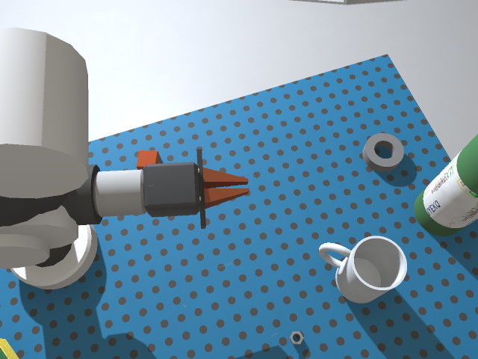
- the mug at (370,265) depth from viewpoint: 62.4 centimetres
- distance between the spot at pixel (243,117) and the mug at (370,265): 31.1 centimetres
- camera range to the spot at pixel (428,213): 61.5 centimetres
